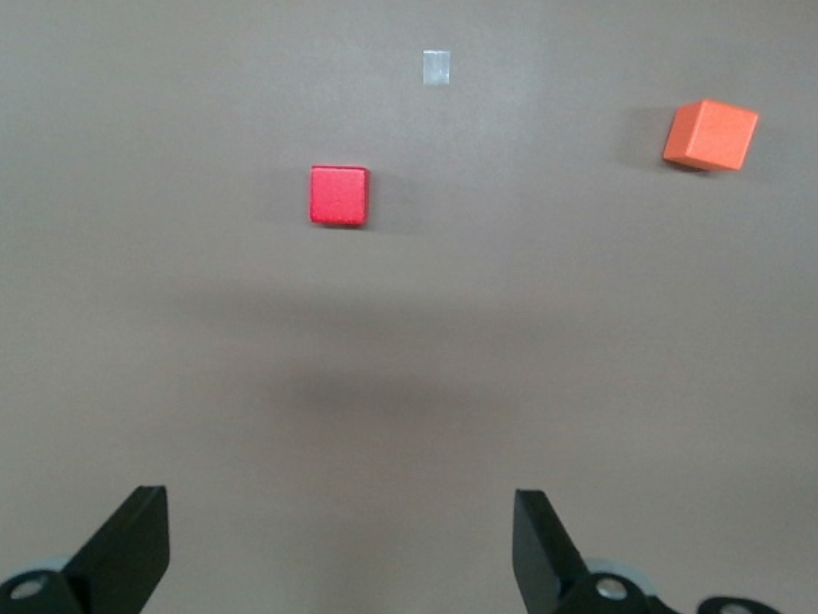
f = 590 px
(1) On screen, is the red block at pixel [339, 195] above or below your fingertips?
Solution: above
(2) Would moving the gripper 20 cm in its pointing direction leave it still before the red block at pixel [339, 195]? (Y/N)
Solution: Y
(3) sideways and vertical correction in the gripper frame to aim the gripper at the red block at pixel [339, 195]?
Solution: 2.5 cm to the left and 10.4 cm up
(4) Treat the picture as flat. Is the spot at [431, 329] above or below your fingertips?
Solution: above
